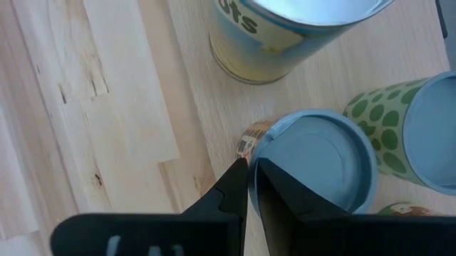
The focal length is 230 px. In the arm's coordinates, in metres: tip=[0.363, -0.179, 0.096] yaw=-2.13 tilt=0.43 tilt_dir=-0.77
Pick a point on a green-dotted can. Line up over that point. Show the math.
Green-dotted can: at (413, 135)
Spot straight below the gripper: (230, 156)
Gap right in the image ≈ 0.084 m
Gap up in the image ≈ 0.016 m
Image right, in the arm's axes = (cos(yaw), sin(yaw)) = (cos(-2.13), sin(-2.13)) = (-0.531, -0.848)
Image up, in the arm's axes = (-sin(yaw), cos(yaw)) = (0.848, -0.531)
Move = gap right × image right + gap up × image up = 0.084 × (-0.531, -0.848) + 0.016 × (0.848, -0.531) = (-0.031, -0.080) m
Target = tip + move = (0.363, -0.179) + (-0.031, -0.080) = (0.332, -0.259) m
Distance to move = √((-0.031)² + (-0.080)²) = 0.086 m
Lined up already (within 0.02 m)? 0.086 ≥ 0.02, so no
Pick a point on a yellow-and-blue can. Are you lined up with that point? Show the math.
Yellow-and-blue can: at (285, 35)
Spot straight below the gripper: (230, 156)
Gap right in the image ≈ 0.004 m
Gap up in the image ≈ 0.048 m
Image right, in the arm's axes = (cos(yaw), sin(yaw)) = (cos(-2.13), sin(-2.13)) = (-0.531, -0.848)
Image up, in the arm's axes = (-sin(yaw), cos(yaw)) = (0.848, -0.531)
Move = gap right × image right + gap up × image up = 0.004 × (-0.531, -0.848) + 0.048 × (0.848, -0.531) = (0.039, -0.029) m
Target = tip + move = (0.363, -0.179) + (0.039, -0.029) = (0.402, -0.208) m
Distance to move = √(0.039² + (-0.029)²) = 0.049 m
Lined up (within 0.02 m)? 0.049 ≥ 0.02, so no
